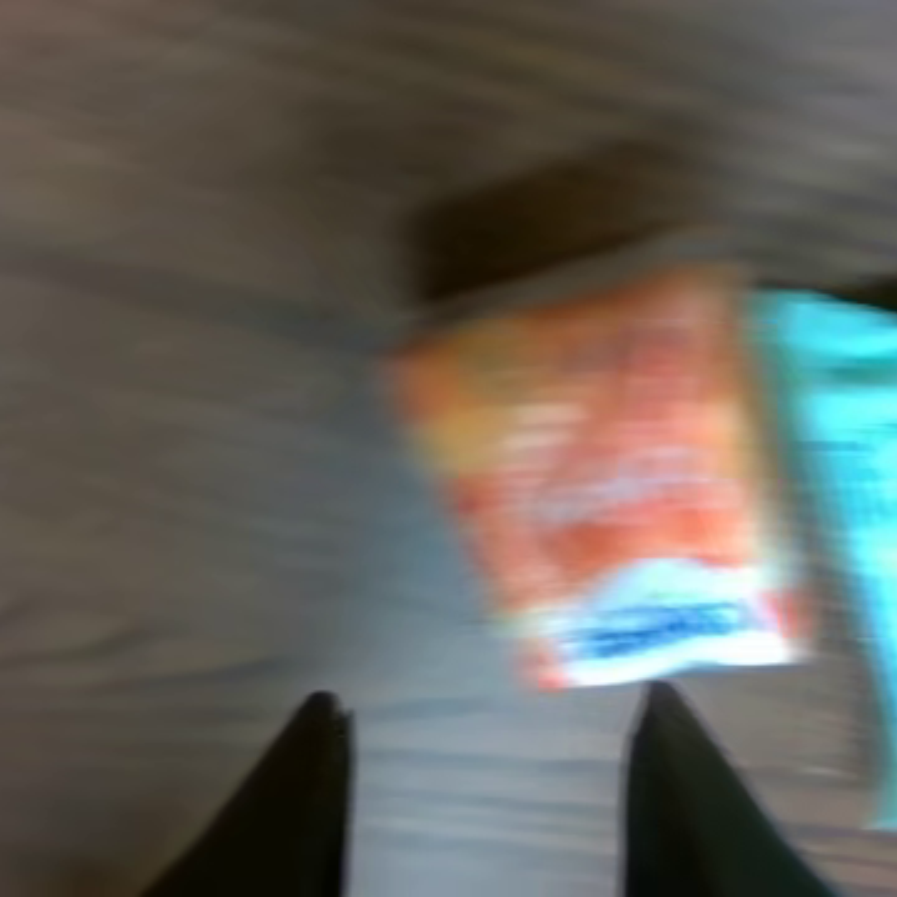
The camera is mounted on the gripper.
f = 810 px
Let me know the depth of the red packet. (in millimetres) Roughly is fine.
121

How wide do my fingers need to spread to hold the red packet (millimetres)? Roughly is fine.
49

